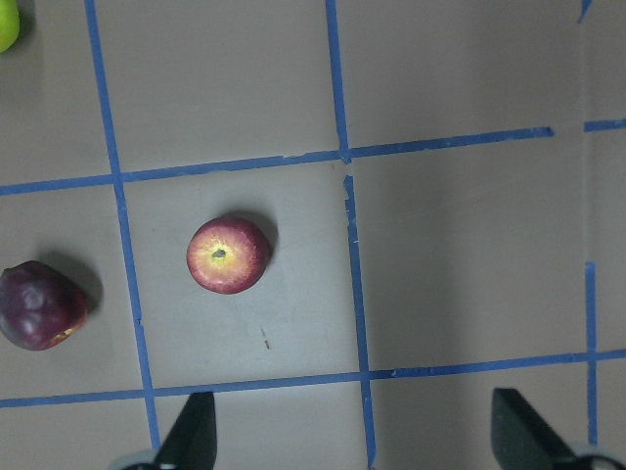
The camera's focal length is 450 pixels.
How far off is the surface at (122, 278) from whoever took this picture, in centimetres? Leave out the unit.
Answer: 49.1
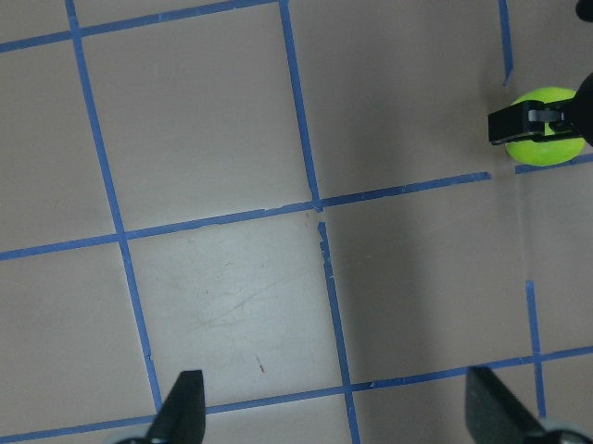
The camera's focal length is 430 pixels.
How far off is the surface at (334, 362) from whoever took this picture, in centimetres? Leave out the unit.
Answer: 53.8
